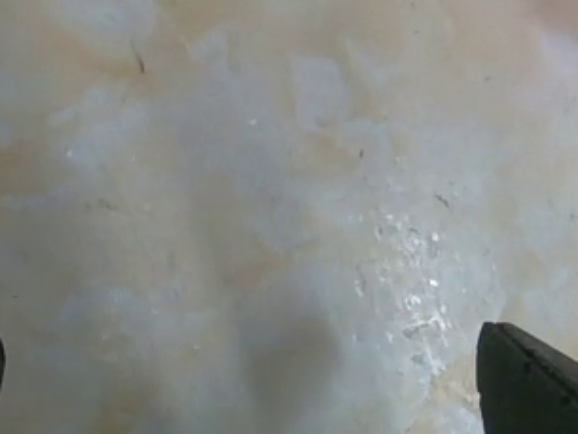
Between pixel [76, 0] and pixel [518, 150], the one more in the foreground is pixel [76, 0].
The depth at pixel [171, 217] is 17.3 centimeters.
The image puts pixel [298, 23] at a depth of 18.6 centimeters.
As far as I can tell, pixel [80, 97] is 17.0 centimeters from the camera.
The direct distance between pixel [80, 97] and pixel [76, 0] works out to 2.1 centimeters.
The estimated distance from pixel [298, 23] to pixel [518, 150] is 6.1 centimeters.
